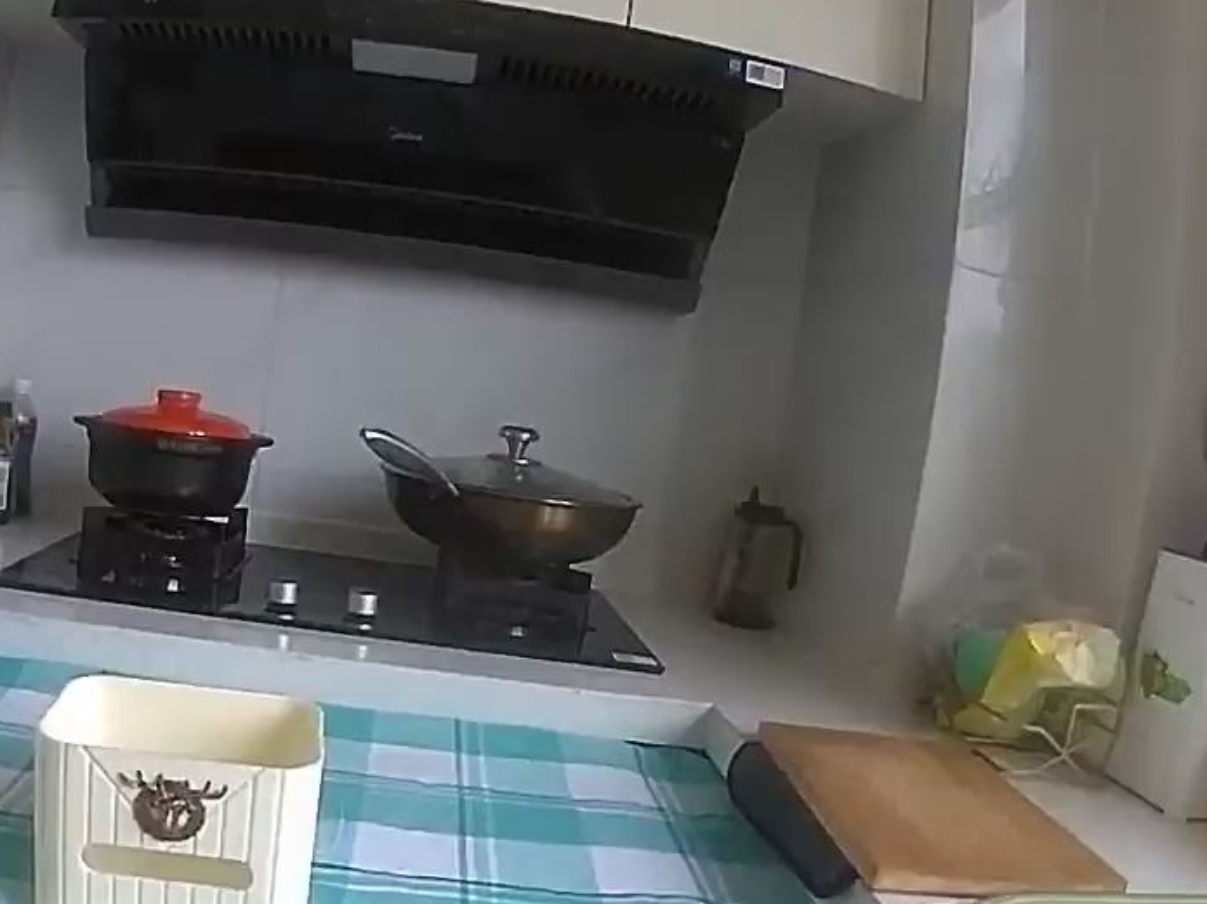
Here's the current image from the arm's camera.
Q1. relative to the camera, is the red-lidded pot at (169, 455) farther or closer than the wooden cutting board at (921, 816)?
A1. farther

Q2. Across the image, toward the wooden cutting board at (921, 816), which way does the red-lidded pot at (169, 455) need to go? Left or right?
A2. right

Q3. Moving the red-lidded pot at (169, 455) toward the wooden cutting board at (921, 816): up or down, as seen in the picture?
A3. down

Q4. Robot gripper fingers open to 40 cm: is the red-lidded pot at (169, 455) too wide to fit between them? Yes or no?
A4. no

